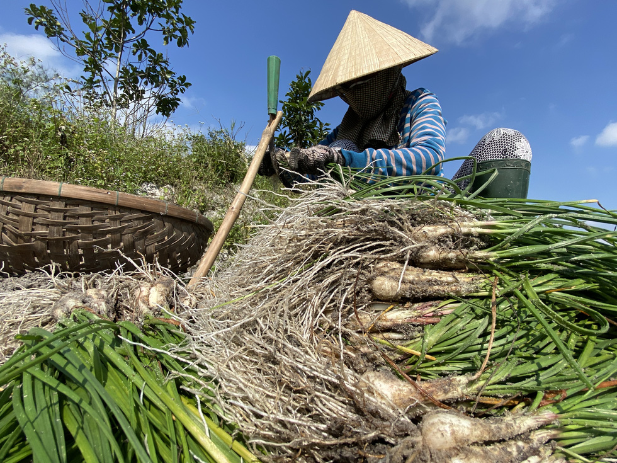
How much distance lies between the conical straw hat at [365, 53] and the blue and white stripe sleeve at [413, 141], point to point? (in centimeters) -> around 31 cm
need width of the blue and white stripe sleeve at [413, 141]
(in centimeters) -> around 19 cm
